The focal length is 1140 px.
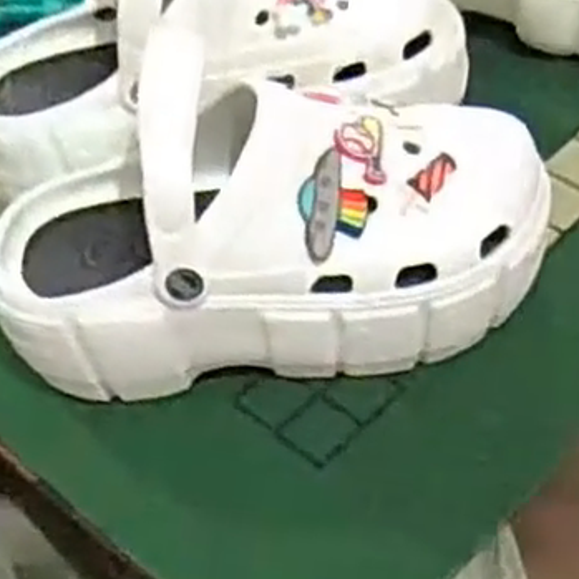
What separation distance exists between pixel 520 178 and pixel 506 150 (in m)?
0.014

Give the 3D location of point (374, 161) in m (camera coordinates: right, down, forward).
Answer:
(0.037, -0.055, 0.497)

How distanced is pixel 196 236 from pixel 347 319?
0.074 meters

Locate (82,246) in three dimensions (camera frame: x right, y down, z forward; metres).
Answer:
(-0.093, -0.019, 0.537)

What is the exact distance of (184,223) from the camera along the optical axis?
0.476 metres

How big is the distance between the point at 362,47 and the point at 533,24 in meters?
0.120

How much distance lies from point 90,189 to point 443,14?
201 mm

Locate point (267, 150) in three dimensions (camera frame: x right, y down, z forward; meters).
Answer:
(-0.008, -0.057, 0.481)

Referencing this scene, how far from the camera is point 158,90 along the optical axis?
18.47 inches

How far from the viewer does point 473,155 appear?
1.648ft

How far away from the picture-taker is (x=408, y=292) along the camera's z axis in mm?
497

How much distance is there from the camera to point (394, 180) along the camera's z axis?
49.5cm

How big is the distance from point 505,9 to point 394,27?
0.300 feet

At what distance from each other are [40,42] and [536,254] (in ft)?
0.914

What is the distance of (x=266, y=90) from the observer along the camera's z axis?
1.613ft

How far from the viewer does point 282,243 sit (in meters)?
0.484

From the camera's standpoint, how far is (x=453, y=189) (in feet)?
1.634

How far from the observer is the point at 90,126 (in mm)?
570
